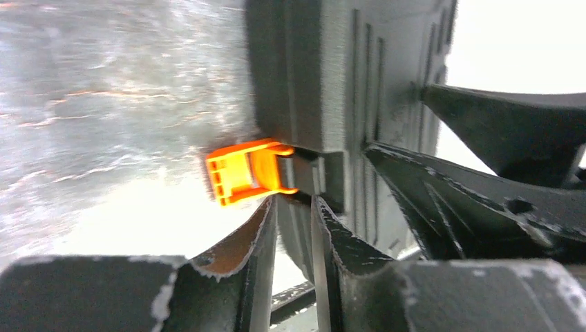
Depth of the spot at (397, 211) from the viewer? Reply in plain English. From the lens, the spot at (397, 211) is about 23.5 centimeters away.
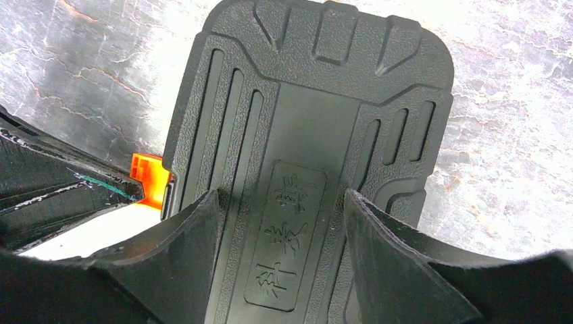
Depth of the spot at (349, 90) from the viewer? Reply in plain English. From the lens, the spot at (349, 90) is about 14.4 centimeters away.
